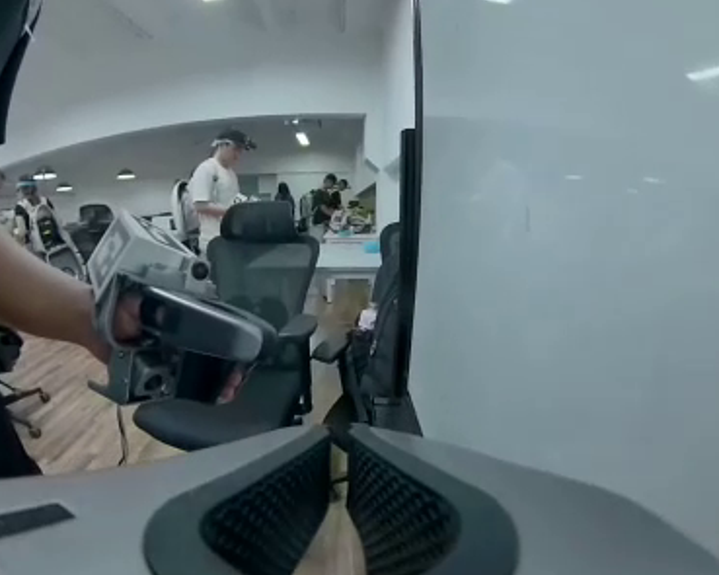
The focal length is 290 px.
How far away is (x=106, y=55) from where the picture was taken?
2154 millimetres

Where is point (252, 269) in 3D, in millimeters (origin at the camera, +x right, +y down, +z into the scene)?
(-434, -71, 1152)

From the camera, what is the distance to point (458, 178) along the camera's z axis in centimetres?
20.6

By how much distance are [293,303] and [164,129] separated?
2.911 metres

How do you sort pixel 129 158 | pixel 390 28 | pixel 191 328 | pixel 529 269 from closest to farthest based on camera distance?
pixel 529 269, pixel 191 328, pixel 390 28, pixel 129 158

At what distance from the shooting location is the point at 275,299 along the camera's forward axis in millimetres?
1151

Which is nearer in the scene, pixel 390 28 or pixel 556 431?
pixel 556 431

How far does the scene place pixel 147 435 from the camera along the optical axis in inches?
46.62

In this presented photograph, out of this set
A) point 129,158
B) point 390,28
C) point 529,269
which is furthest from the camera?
point 129,158

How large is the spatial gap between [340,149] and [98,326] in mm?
3636

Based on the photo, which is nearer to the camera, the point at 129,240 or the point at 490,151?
the point at 490,151

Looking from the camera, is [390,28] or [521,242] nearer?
[521,242]

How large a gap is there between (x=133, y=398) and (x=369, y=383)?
0.714 meters

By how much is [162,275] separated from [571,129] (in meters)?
0.270

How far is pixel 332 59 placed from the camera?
8.281 ft

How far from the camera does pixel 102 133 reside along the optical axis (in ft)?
7.959

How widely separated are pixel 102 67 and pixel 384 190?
3585mm

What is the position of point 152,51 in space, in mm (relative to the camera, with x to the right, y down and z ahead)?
(-2209, -2571, 2258)

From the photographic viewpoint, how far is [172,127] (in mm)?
2569

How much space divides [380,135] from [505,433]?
3.107 metres

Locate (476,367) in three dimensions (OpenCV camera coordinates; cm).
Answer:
(7.4, 5.0, 17.8)

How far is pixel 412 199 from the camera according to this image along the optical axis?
331mm

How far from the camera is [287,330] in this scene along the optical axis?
75.8 cm
